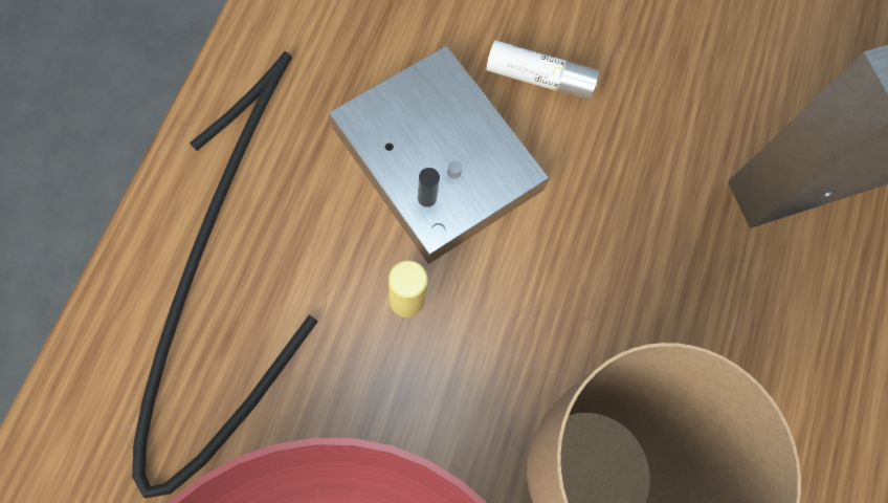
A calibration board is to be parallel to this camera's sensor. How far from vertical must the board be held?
about 72°
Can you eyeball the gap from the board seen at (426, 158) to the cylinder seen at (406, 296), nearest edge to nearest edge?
about 0.6 in
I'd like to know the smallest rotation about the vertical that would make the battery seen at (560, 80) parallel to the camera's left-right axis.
about 16°
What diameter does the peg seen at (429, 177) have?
about 0.4 in
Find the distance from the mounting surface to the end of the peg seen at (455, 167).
about 0.3 in
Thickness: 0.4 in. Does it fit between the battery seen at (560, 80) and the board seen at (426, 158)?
yes
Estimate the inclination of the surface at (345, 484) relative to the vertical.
about 39°
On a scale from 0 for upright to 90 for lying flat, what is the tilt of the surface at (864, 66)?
about 1°
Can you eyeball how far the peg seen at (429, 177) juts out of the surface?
about 1.1 in
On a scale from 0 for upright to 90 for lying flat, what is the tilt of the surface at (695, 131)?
about 90°
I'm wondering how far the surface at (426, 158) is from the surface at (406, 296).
about 3.6 in
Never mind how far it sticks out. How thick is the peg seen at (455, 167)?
about 0.3 in
